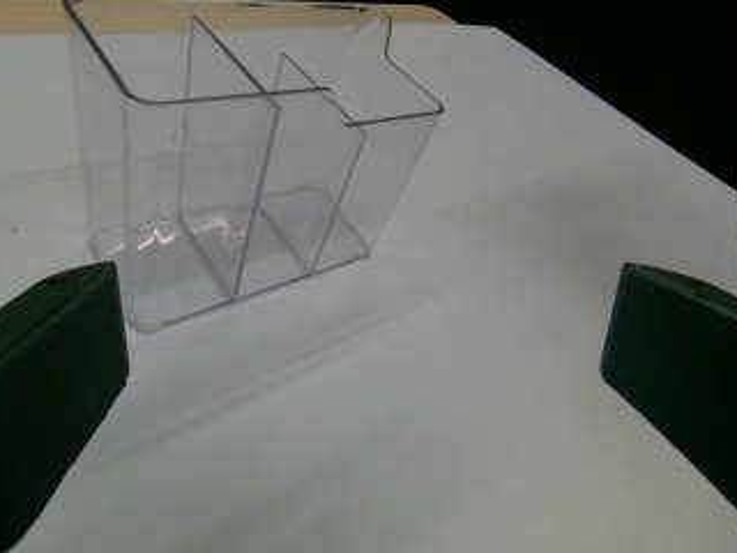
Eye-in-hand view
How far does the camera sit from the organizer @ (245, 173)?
158 mm
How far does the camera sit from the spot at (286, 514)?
164 mm
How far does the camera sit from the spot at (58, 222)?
209 mm
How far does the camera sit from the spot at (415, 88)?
210 mm
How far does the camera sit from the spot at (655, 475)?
228 mm
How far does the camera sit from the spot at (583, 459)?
221 mm
